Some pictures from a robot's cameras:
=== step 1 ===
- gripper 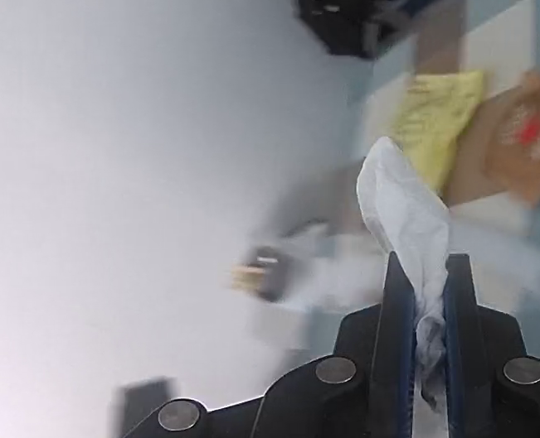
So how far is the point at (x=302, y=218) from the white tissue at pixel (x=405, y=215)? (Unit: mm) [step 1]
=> Roughly 1156 mm.
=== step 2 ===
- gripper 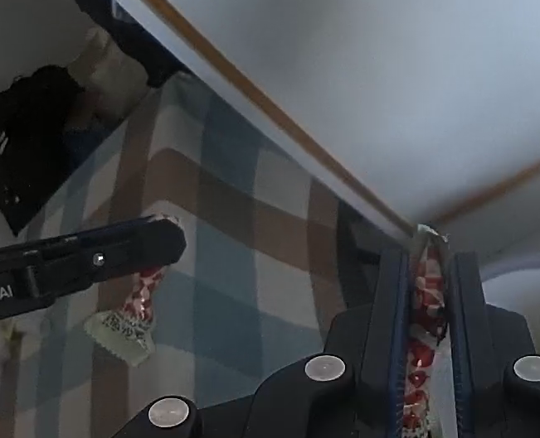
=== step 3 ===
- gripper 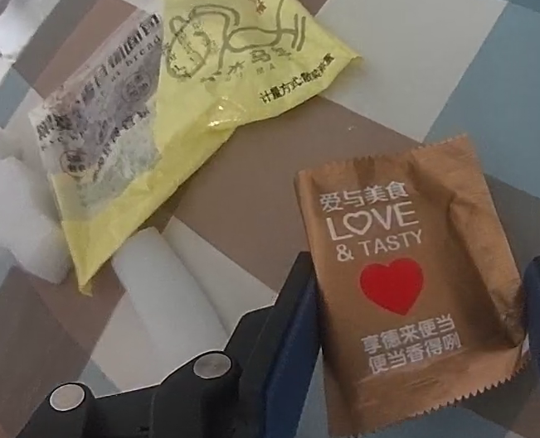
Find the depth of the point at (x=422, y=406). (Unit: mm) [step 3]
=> 107 mm, roughly.
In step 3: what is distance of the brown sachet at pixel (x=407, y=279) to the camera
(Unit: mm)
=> About 113 mm from the camera.
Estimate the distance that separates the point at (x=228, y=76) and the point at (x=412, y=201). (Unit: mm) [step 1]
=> It comes to 1191 mm.
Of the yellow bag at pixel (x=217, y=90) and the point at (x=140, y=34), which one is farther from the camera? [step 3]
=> The point at (x=140, y=34) lies farther out.
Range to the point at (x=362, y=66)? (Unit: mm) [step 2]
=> It's roughly 393 mm from the lens.
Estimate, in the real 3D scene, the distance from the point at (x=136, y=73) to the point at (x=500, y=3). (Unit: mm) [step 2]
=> 1686 mm or so.
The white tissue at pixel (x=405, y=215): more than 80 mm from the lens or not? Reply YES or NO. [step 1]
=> YES
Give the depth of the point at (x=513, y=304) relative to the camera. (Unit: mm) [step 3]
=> Depth: 109 mm.
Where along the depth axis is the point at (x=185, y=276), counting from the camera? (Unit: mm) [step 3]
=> It's about 165 mm away.
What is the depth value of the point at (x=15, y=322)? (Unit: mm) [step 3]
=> Around 200 mm.
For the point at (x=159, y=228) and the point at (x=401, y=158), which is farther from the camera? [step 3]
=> The point at (x=159, y=228).
